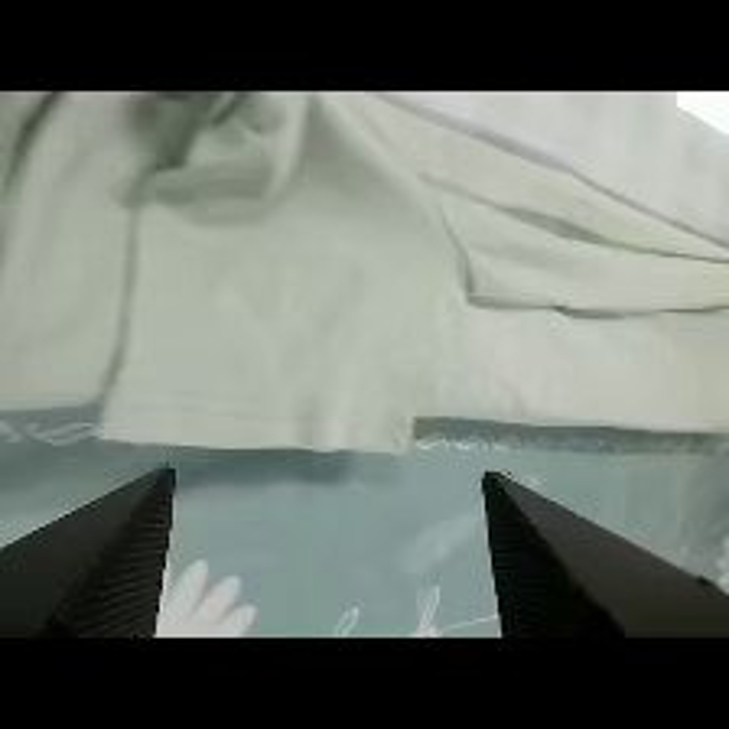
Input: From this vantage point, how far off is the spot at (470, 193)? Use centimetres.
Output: 43.3 cm
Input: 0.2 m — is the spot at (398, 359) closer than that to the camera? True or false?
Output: false
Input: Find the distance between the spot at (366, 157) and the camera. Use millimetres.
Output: 381 mm
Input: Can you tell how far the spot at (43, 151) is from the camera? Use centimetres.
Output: 28.8 cm
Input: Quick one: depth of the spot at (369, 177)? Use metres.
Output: 0.384 m
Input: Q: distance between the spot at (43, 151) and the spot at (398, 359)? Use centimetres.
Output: 20.2 cm
